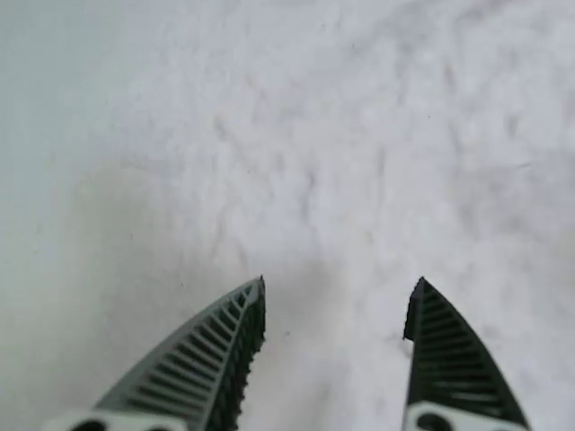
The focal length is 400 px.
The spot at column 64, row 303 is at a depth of 20 centimetres.
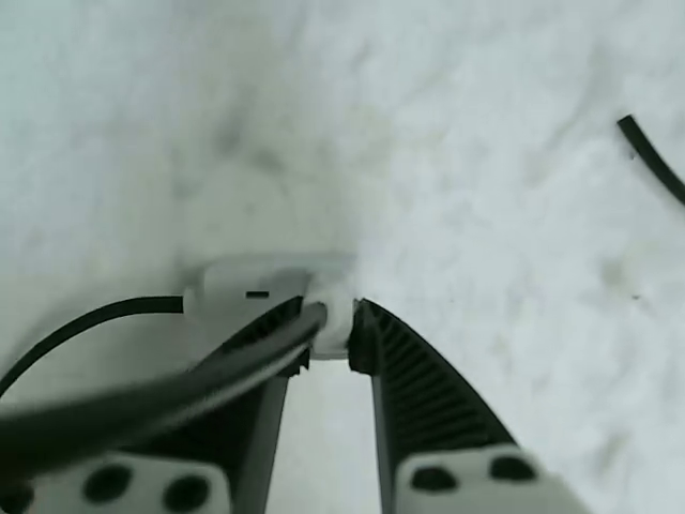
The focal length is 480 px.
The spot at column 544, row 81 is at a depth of 14 centimetres.
